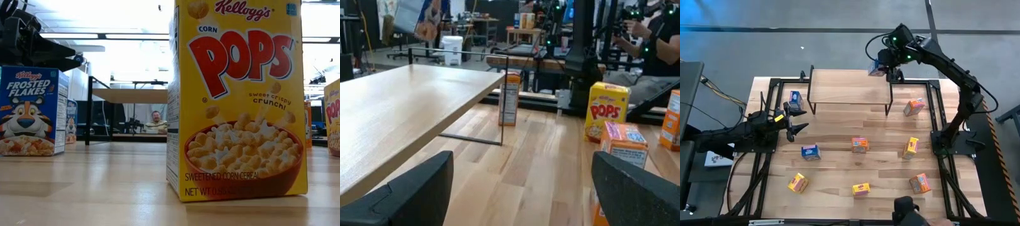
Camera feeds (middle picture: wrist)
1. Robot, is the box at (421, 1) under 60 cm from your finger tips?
yes
